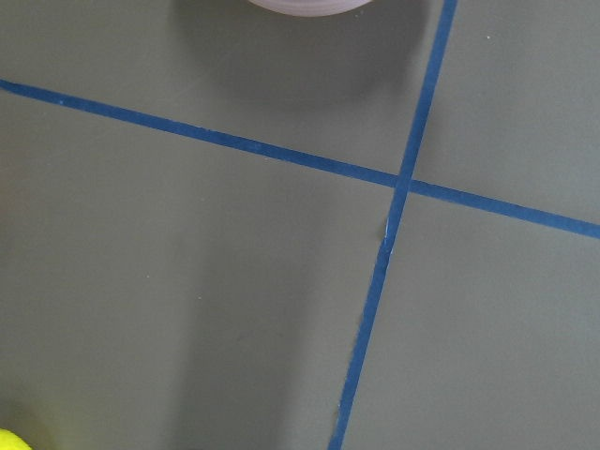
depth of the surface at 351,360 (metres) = 0.338
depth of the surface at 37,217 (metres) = 0.361
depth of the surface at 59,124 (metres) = 0.361
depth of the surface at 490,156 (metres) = 0.332
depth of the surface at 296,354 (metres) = 0.342
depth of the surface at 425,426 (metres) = 0.333
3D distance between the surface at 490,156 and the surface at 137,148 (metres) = 0.280
